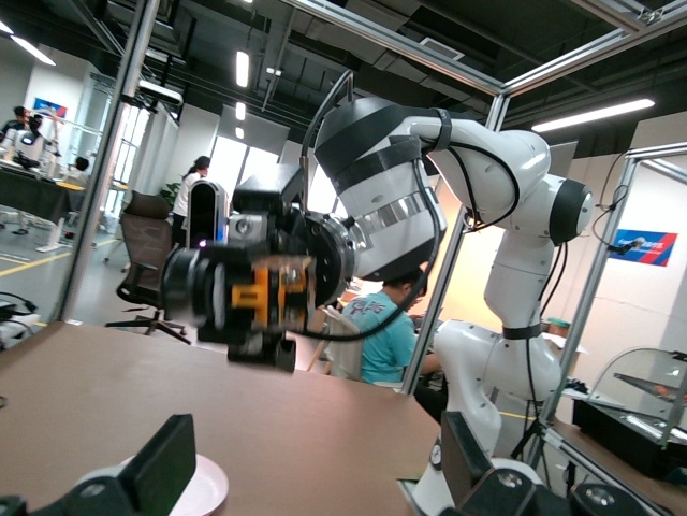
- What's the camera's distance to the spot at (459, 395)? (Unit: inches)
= 33.8
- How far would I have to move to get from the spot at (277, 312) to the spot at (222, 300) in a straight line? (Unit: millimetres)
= 36
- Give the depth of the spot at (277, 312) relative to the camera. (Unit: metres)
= 0.272
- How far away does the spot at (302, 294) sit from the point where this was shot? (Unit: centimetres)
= 28.7
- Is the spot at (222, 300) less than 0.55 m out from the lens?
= yes
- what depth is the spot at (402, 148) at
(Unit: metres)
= 0.410
